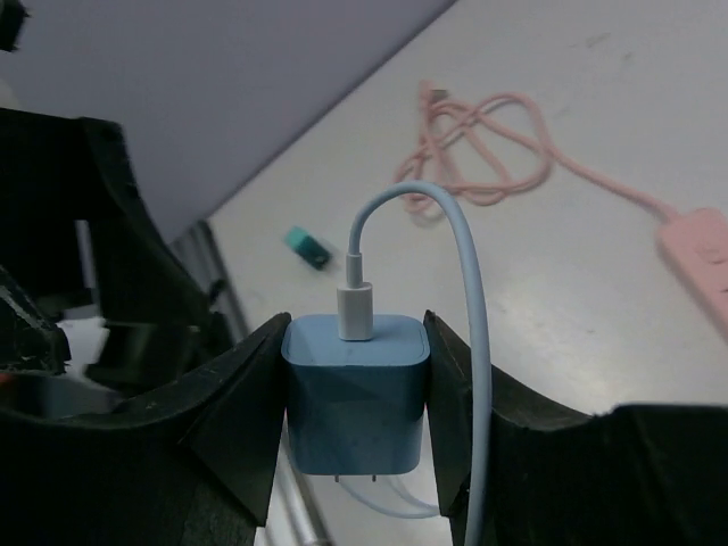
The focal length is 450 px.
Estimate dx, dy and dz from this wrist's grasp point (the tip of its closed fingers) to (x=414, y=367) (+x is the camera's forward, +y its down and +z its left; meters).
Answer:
(-0.030, 0.008, -0.016)

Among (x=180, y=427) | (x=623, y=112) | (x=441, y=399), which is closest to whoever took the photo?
(x=180, y=427)

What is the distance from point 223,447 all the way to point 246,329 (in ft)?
1.619

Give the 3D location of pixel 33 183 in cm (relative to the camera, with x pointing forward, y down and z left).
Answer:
(20.2, -4.0, 15.6)

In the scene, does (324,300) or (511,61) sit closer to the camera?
(324,300)

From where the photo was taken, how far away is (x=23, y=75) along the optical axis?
491mm

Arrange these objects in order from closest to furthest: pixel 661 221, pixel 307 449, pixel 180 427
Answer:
pixel 180 427, pixel 307 449, pixel 661 221

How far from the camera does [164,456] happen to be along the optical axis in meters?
0.058

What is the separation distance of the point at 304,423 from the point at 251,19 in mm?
586

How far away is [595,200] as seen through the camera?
41.3 cm

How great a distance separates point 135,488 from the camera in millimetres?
55

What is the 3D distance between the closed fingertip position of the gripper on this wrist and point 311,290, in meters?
0.388

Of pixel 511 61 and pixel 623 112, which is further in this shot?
pixel 511 61

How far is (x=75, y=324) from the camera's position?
1.362ft

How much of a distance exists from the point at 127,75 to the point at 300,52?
0.734 ft

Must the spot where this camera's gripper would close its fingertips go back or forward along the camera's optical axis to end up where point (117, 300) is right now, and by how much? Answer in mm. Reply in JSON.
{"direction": "forward", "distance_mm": 65}

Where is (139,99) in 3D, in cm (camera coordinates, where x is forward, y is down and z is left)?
(56.0, -21.7, 29.7)

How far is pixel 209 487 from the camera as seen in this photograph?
75mm

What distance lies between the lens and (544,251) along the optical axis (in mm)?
414

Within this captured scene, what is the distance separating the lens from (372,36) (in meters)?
0.652

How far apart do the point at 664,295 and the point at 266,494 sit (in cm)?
35.1

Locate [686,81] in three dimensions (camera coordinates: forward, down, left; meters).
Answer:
(0.426, -0.183, -0.303)

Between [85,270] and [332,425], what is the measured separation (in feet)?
0.590

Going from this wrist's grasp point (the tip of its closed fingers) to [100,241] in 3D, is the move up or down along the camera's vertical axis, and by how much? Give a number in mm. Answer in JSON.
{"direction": "up", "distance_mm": 32}

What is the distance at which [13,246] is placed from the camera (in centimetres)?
19.5

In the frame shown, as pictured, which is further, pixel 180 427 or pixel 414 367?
pixel 414 367

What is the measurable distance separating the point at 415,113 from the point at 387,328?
0.512 m
